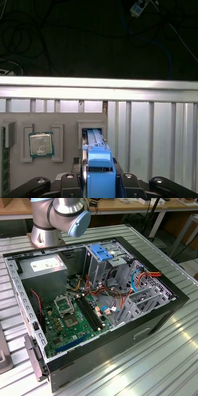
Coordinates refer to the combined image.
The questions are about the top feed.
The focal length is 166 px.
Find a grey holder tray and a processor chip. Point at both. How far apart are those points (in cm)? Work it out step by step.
Grey holder tray: pixel (16, 121), depth ≈ 25.9 cm
Processor chip: pixel (41, 144), depth ≈ 25.2 cm
Offset across the image ≈ 5.5 cm
Depth offset = 25.9 - 25.2 = 0.7 cm
Total distance = √(offset across the image² + depth offset²) = √(5.5² + 0.7²) = 5.5 cm
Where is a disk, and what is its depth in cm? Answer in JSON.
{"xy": [100, 166], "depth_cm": 12.5}
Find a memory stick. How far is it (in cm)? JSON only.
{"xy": [5, 165], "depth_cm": 24.9}
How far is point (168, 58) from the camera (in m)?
1.16
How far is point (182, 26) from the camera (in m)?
1.16
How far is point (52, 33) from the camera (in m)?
1.12
